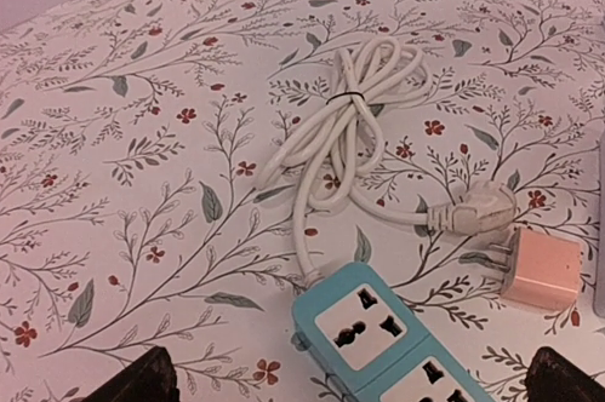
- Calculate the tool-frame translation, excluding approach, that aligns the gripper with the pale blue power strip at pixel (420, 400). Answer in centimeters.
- Move 3.2 centimeters to the right and 8.3 centimeters down.
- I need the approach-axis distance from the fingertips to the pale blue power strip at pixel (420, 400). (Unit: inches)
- 1.8 inches or so.
